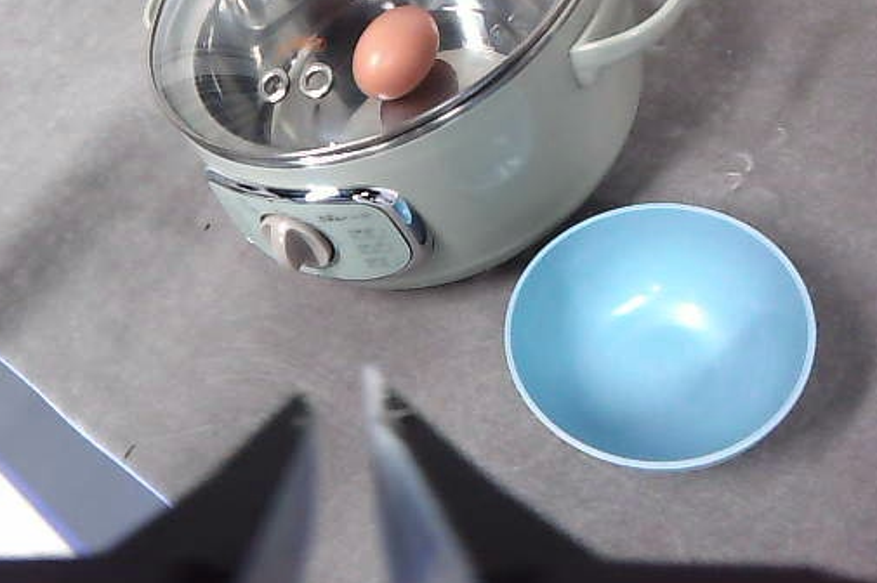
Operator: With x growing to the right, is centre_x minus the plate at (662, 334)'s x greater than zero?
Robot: no
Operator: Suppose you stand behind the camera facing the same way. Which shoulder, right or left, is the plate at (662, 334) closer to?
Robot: right
